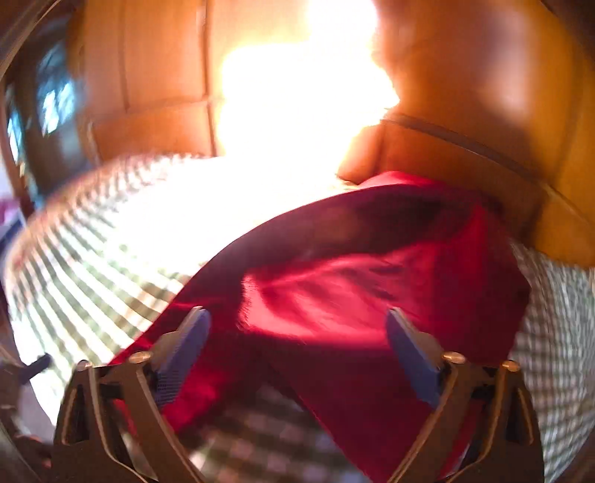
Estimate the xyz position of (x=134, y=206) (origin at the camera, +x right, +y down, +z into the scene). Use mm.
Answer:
(-318, -83, 362)

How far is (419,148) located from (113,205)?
62.9 cm

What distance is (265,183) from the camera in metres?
0.432

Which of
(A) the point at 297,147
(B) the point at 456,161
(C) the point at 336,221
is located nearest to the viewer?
(C) the point at 336,221

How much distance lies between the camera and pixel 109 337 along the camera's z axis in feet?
0.613

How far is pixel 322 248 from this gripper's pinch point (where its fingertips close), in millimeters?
117

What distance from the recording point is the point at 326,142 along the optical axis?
0.439 m

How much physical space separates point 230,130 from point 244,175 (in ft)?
0.421

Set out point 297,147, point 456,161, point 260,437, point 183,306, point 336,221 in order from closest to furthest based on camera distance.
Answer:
1. point 260,437
2. point 183,306
3. point 336,221
4. point 456,161
5. point 297,147

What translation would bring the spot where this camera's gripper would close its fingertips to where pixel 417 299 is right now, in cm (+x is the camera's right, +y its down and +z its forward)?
(10.5, 0.8, 5.5)

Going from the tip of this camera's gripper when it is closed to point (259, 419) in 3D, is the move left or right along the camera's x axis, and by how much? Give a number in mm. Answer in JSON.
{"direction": "left", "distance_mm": 33}

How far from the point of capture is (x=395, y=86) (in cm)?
31.7

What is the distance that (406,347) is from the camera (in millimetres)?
85

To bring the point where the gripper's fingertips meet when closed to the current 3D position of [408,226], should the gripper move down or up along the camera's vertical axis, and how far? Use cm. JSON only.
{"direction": "up", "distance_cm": 6.6}

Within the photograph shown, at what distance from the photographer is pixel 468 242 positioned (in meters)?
0.239

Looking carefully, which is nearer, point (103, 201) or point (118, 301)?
point (118, 301)

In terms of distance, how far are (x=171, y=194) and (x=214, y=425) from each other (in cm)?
39.9

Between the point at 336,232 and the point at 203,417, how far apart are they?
0.739ft

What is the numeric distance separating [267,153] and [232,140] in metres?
0.090

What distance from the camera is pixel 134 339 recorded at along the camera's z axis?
0.193m

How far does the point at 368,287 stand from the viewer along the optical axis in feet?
0.631

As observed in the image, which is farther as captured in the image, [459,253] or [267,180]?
[267,180]

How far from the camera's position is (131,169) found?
481 millimetres

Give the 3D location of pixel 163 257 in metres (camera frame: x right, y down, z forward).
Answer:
(-0.183, 0.011, 0.278)

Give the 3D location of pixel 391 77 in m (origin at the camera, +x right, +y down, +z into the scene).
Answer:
(0.170, -0.313, 0.307)

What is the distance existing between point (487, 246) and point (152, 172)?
0.673m

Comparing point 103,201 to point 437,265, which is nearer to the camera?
point 437,265
